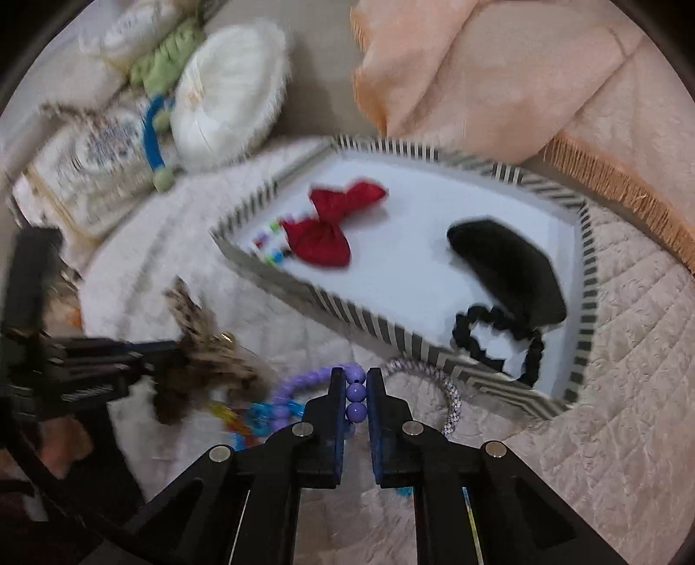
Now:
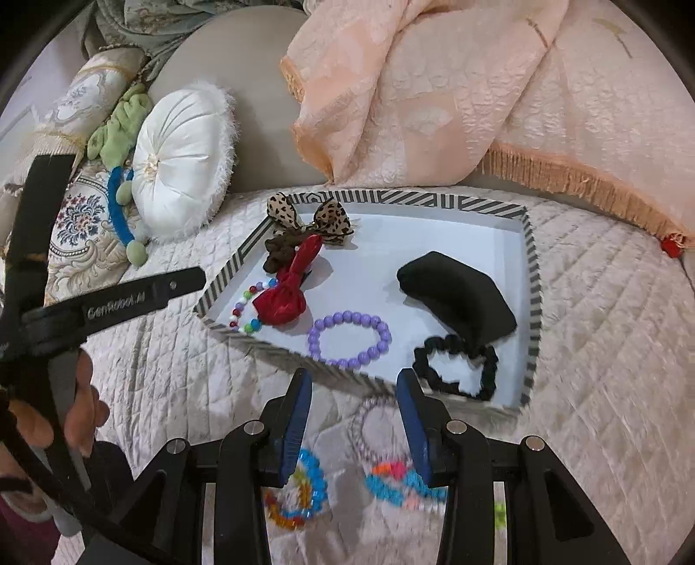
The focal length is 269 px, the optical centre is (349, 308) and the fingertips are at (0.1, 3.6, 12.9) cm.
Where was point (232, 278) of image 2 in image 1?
[261, 210]
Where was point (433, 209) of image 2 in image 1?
[490, 180]
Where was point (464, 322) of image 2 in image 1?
[515, 296]
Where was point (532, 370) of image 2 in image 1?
[583, 365]
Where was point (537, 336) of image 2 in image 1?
[590, 330]
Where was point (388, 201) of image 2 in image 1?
[445, 162]
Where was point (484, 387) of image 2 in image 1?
[527, 373]
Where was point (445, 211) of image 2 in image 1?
[502, 185]
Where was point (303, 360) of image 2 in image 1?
[328, 301]
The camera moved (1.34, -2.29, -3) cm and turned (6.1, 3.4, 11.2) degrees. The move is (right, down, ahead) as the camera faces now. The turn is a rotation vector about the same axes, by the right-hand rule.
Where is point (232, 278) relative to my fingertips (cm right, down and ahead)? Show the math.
Same point in image 1: (261, 210)
Lens distortion: too large to triangulate
Depth ≈ 31.3 cm
Right of the camera ≈ -14.7 cm
Down from the camera ≈ -3.7 cm
From the fingertips = (right, down, depth) - fingertips = (-14.7, -3.7, 31.3) - (0.1, 3.6, 12.9) = (-14.8, -7.3, 18.4) cm
Would closing now pinch that exact spot? no
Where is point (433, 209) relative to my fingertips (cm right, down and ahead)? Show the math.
Same point in image 1: (490, 180)
Lens distortion: too large to triangulate
Depth ≈ 29.9 cm
Right of the camera ≈ 10.2 cm
Down from the camera ≈ -11.9 cm
From the fingertips = (right, down, depth) - fingertips = (10.2, -11.9, 29.9) - (0.1, 3.6, 12.9) = (10.1, -15.5, 17.0) cm
Would closing now pinch that exact spot? no
